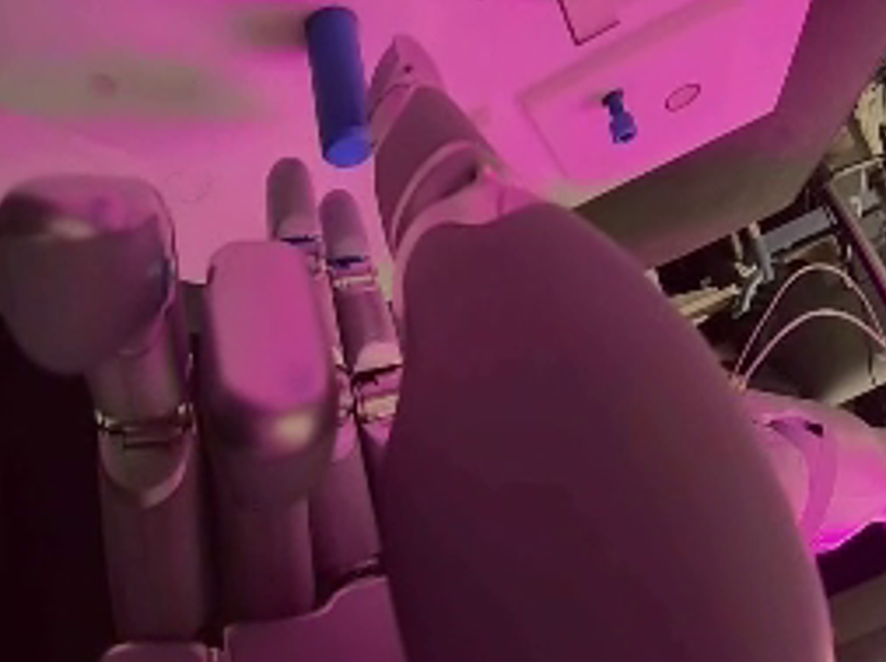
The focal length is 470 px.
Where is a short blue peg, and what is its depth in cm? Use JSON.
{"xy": [337, 82], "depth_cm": 12.6}
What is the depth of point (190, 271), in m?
0.26
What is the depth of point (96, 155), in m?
0.15
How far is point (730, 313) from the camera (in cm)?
150.2
